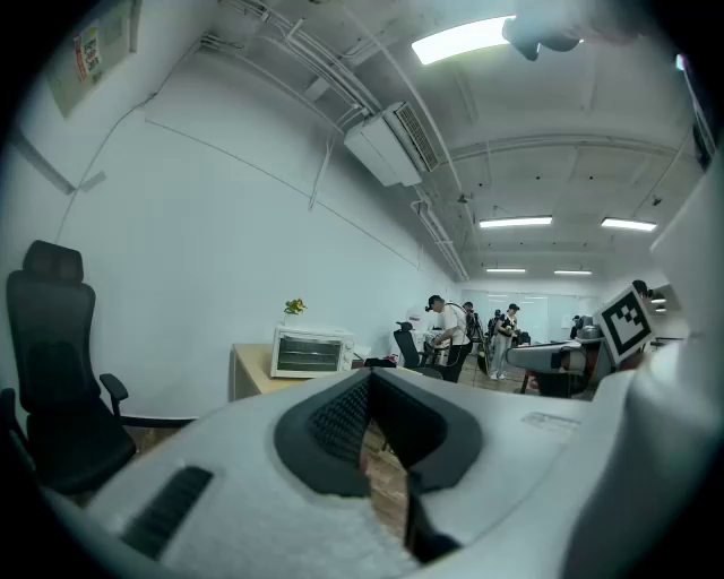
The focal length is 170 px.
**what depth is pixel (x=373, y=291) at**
2.36 metres

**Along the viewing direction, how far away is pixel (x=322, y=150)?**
1.57 metres

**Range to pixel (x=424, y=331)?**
3.35 metres

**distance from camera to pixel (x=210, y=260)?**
0.95 metres

